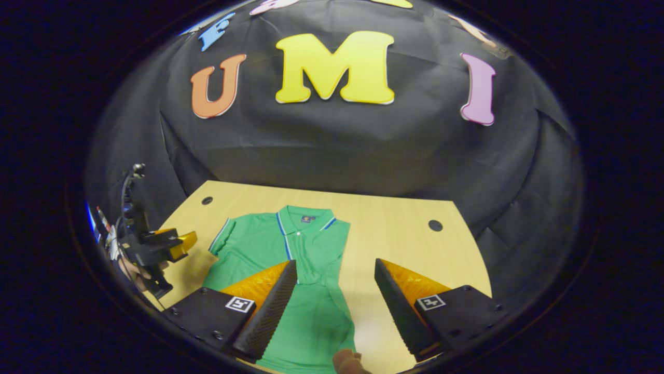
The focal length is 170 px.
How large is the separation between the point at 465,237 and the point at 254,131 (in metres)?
0.825

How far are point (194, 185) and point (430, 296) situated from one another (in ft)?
3.236

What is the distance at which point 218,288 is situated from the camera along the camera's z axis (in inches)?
9.85

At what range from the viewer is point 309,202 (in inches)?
22.41

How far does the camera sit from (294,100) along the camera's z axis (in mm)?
428

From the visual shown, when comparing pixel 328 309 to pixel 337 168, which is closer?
pixel 328 309

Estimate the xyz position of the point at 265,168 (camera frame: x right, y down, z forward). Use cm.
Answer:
(-25.6, -10.1, 58.9)

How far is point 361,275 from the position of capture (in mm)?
334

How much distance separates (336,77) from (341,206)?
0.464m

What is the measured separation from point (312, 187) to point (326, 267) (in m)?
0.354

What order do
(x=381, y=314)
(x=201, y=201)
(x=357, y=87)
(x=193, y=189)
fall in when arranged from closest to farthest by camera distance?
1. (x=381, y=314)
2. (x=357, y=87)
3. (x=201, y=201)
4. (x=193, y=189)

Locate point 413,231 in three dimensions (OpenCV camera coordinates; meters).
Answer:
(0.241, 0.134, 0.453)

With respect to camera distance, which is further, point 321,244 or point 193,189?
point 193,189

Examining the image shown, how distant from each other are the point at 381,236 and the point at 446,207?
1.092 feet

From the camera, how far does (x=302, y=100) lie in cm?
42.6

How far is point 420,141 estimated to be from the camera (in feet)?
1.468

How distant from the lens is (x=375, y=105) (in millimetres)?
408

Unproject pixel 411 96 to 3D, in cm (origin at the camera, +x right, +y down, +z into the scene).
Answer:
(22.2, -30.9, 36.6)

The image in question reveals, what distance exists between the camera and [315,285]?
12.02 inches

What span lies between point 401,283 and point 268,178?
61.8 cm

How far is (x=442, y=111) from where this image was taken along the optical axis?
36.6 cm

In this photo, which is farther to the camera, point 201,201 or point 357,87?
point 201,201

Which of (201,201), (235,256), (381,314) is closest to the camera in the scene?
(381,314)
